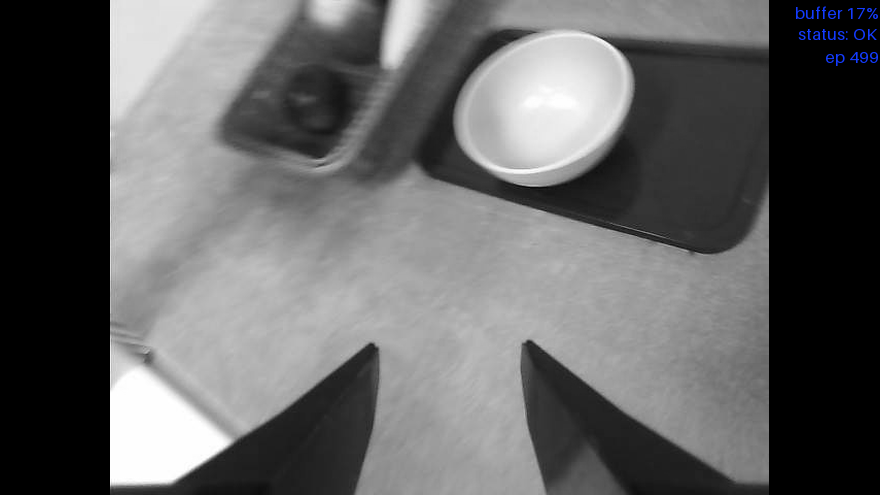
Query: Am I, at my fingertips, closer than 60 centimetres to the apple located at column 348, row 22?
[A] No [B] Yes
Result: B
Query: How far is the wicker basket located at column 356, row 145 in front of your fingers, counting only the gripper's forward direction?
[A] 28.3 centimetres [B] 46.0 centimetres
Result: A
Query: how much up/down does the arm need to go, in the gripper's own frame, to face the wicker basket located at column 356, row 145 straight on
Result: Up 1.0 centimetres
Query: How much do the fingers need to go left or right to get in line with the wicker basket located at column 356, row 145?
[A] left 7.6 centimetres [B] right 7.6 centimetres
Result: A
